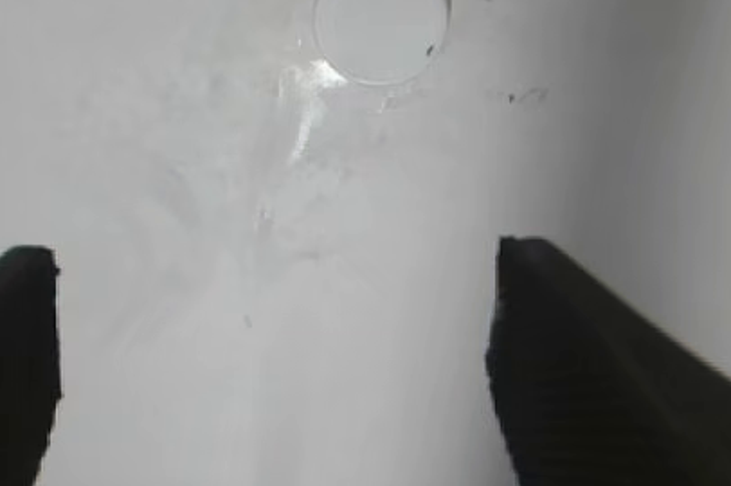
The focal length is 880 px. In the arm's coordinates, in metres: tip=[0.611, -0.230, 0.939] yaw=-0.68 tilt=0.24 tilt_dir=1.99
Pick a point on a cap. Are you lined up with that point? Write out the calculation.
Cap: pixel (382, 20)
Going straight down, the gripper lands at: (374, 56)
Gap right in the image ≈ 0.002 m
Gap up in the image ≈ 0.010 m
Image right, in the arm's axes = (cos(yaw), sin(yaw)) = (cos(-0.68), sin(-0.68)) = (0.778, -0.629)
Image up, in the arm's axes = (-sin(yaw), cos(yaw)) = (0.629, 0.778)
Move = gap right × image right + gap up × image up = 0.002 × (0.778, -0.629) + 0.010 × (0.629, 0.778) = (0.008, 0.007) m
Goal = tip + move = (0.611, -0.230) + (0.008, 0.007) = (0.619, -0.223) m
Length of the move = √(0.008² + 0.007²) = 0.011 m
Lined up (within 0.02 m)? 0.011 < 0.02, so yes
